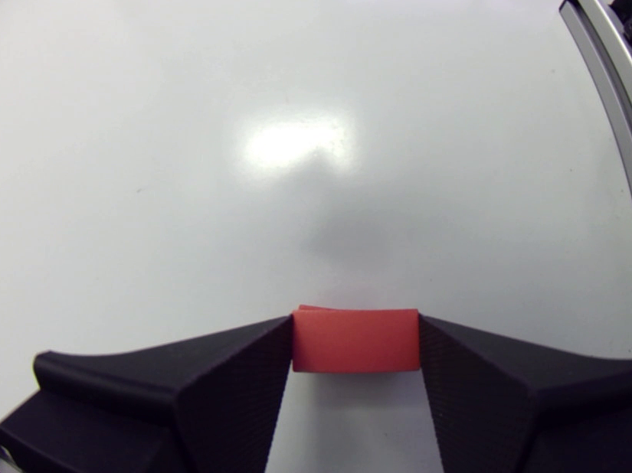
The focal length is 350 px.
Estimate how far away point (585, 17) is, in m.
0.165
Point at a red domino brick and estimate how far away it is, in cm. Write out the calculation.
Location: (355, 340)
Endpoints: (356, 309), (356, 373)
Size in pixels = 373 - 309 = 64 px
Real size ≈ 2.7 cm
Depth = focal length · real size / size in pixels = 350 · 2.7 / 64 = 14.8 cm
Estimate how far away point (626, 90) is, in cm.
14.4
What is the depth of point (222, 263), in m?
0.143
